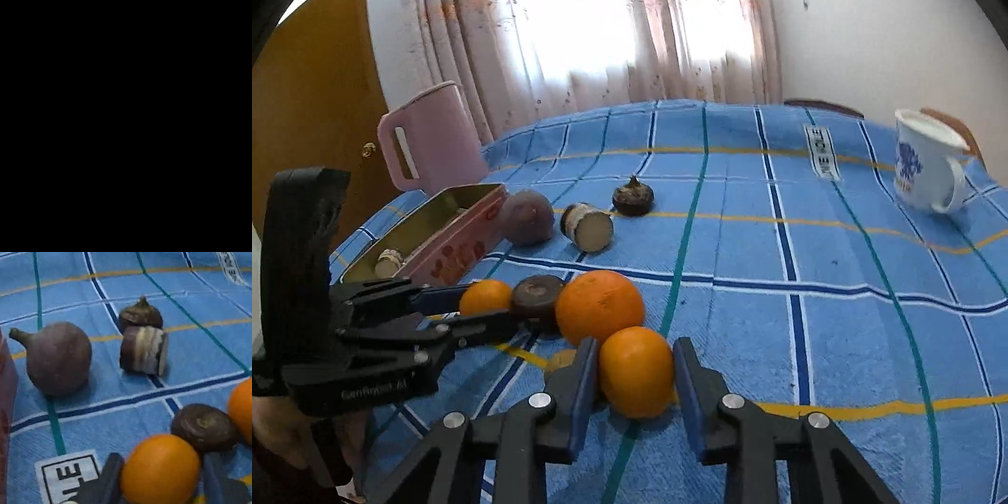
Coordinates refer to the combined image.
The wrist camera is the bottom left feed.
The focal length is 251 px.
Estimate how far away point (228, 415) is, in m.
0.145
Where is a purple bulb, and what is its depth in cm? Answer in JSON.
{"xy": [58, 359], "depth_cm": 14.1}
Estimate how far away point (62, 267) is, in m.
0.304
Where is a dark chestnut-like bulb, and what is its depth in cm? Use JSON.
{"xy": [141, 315], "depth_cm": 21.9}
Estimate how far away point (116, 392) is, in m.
0.173
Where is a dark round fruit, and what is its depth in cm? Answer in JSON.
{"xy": [204, 427], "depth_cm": 13.1}
